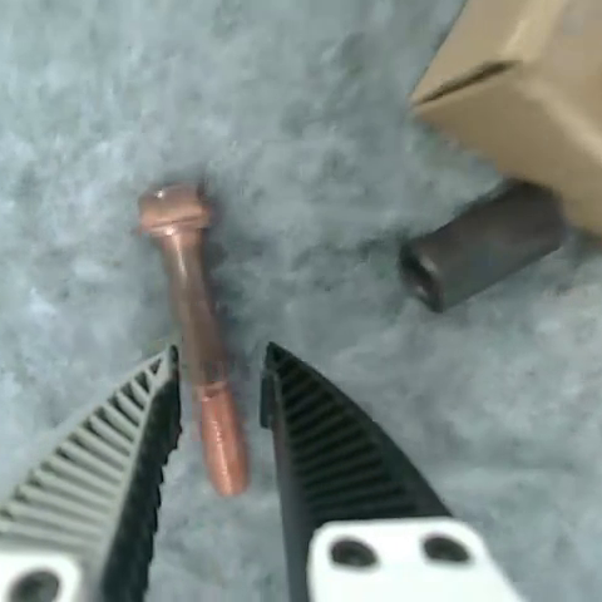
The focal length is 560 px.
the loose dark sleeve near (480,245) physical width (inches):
0.7
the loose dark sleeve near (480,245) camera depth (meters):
0.120
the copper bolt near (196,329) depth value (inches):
4.8
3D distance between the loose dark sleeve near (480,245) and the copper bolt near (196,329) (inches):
2.5
